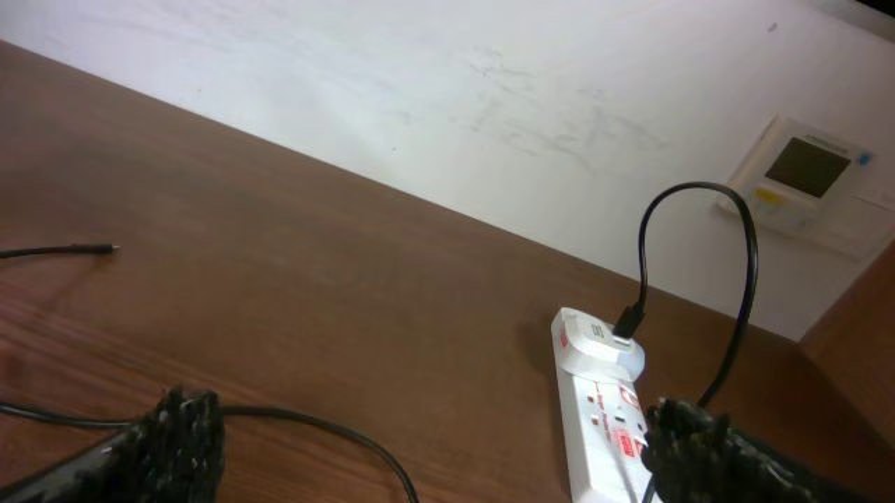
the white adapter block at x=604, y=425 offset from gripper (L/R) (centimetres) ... right by 11.7
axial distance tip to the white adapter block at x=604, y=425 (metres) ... 0.176
